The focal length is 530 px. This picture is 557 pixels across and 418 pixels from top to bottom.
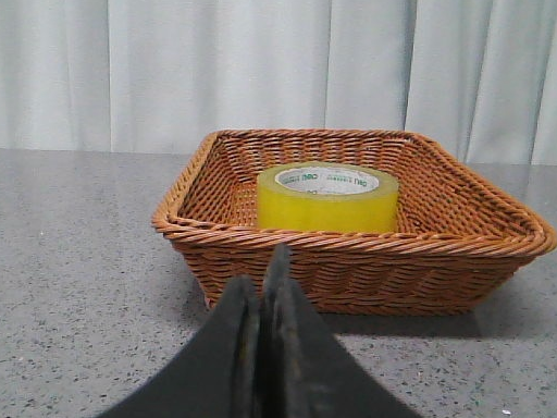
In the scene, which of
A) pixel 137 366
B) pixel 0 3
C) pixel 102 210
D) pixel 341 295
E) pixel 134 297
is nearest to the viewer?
pixel 137 366

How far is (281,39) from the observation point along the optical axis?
739mm

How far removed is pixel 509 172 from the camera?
29.24 inches

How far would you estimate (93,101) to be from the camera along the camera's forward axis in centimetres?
76.8

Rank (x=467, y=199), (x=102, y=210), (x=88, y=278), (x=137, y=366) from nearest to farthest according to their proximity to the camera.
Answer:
1. (x=137, y=366)
2. (x=88, y=278)
3. (x=467, y=199)
4. (x=102, y=210)

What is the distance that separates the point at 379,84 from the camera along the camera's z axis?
2.487 ft

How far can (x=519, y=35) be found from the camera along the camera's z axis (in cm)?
74.4

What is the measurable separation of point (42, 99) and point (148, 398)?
796 mm

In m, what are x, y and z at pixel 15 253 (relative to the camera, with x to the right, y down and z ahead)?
(-0.212, 0.035, 0.429)

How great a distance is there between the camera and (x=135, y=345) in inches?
12.19

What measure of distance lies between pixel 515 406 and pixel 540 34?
25.18 inches

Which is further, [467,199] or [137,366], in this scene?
[467,199]

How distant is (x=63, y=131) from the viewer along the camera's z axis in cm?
78.7

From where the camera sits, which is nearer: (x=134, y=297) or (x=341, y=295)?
(x=341, y=295)

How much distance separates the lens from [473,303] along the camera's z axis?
34.2 centimetres

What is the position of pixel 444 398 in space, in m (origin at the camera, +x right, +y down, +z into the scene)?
(0.083, 0.095, 0.274)

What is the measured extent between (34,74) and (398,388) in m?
0.693

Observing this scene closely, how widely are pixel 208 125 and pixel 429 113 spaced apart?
32.1cm

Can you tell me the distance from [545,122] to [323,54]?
336 millimetres

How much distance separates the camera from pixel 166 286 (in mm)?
380

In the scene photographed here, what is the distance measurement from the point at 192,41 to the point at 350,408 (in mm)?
734

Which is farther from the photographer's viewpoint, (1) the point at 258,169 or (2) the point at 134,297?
(1) the point at 258,169

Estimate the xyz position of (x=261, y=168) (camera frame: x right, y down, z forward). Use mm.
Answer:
(-19, -47, 612)
